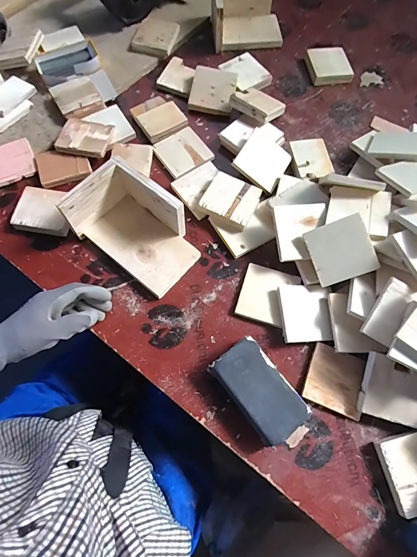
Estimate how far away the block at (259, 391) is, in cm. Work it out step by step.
Opposite edges: (225, 352), (292, 435)
Actual size ≈ 15.2 cm
Apparent size = sqrt((292 - 225)^2 + (435 - 352)^2) = 107 px
Focal length ≈ 320 px
Distance from the camera = focal length * actual size / apparent size = 320 * 15.2 / 107 = 45.5 cm
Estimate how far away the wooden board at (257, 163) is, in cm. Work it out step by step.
Opposite edges: (271, 125), (238, 172)
Actual size ≈ 10.7 cm
Apparent size = sqrt((271 - 238)^2 + (172 - 125)^2) = 57 px
Distance from the camera = focal length * actual size / apparent size = 320 * 10.7 / 57 = 60.1 cm
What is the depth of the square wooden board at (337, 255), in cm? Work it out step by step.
Opposite edges: (311, 261), (370, 239)
Actual size ≈ 9.7 cm
Apparent size = sqrt((370 - 311)^2 + (261 - 239)^2) = 63 px
Distance from the camera = focal length * actual size / apparent size = 320 * 9.7 / 63 = 49.3 cm
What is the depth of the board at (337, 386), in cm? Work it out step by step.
Opposite edges: (301, 392), (360, 416)
Actual size ≈ 9.6 cm
Apparent size = sqrt((360 - 301)^2 + (416 - 392)^2) = 64 px
Distance from the camera = focal length * actual size / apparent size = 320 * 9.6 / 64 = 48.0 cm
